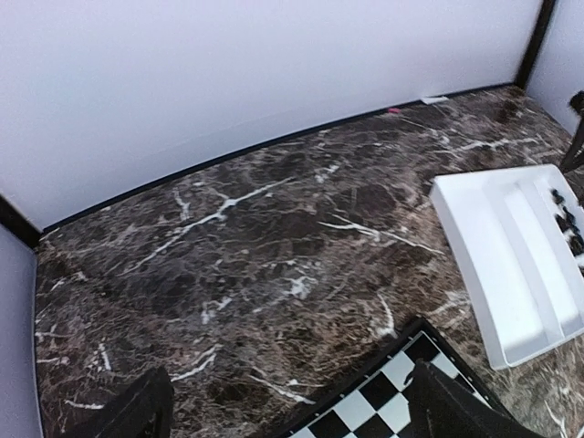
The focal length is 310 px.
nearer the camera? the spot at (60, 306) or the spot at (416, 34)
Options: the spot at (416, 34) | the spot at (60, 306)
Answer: the spot at (60, 306)
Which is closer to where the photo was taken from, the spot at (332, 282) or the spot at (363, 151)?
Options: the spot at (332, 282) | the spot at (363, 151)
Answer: the spot at (332, 282)
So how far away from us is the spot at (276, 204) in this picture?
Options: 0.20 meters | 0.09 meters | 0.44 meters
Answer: 0.44 meters
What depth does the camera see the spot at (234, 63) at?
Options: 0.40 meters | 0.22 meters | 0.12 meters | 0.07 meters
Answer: 0.40 meters
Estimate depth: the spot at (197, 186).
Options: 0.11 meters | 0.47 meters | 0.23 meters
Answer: 0.47 meters
